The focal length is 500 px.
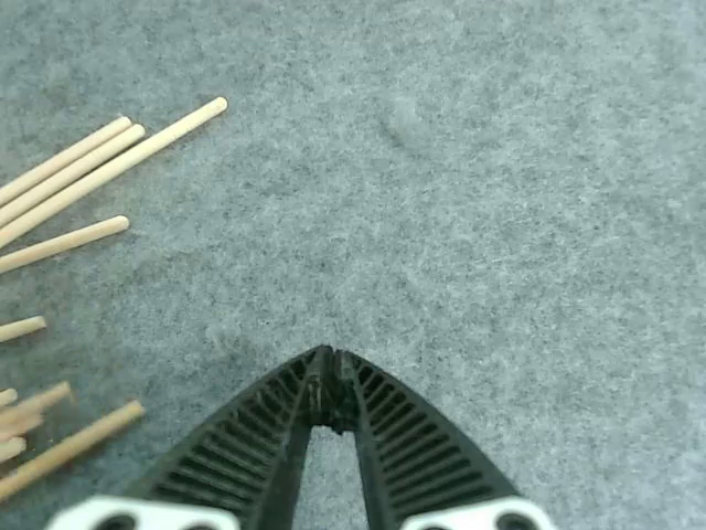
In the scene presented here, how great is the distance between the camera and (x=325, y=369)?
119 mm

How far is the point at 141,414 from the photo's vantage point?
0.525 feet

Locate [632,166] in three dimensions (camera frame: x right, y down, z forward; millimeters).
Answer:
(99, -37, 186)

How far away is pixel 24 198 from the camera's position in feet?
0.618

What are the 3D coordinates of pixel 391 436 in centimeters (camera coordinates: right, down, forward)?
(0.5, 3.3, 9.7)

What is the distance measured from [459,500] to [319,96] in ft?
0.562

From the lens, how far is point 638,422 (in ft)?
0.497

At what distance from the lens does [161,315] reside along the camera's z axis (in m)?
0.172

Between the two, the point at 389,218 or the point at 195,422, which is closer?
the point at 195,422

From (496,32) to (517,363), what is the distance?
14.5 cm

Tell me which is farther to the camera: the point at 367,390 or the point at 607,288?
the point at 607,288

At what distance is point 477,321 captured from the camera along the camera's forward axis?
0.545 ft

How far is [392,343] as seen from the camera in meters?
0.165

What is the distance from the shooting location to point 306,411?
0.358 ft

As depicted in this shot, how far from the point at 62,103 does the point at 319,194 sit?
0.123 meters

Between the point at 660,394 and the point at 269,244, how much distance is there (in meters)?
0.137

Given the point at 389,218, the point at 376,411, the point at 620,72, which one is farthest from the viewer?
the point at 620,72

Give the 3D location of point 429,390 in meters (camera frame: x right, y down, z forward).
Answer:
(0.020, 0.040, 0.159)

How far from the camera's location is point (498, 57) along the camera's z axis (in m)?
0.212

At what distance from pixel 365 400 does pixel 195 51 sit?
185 mm

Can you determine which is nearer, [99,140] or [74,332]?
[74,332]

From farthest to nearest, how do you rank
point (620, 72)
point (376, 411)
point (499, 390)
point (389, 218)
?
1. point (620, 72)
2. point (389, 218)
3. point (499, 390)
4. point (376, 411)

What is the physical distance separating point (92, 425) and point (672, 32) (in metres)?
0.271
